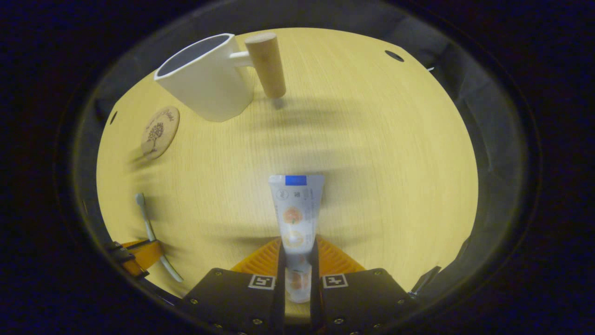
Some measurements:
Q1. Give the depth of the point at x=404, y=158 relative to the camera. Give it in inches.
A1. ~6.0 in

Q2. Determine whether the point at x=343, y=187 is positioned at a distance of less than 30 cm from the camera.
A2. yep

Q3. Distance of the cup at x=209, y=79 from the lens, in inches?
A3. ~3.2 in

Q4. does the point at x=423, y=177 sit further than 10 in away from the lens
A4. nope

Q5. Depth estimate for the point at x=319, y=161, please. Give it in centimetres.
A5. ~14.6 cm

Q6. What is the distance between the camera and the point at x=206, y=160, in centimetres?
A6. ~14.1 cm

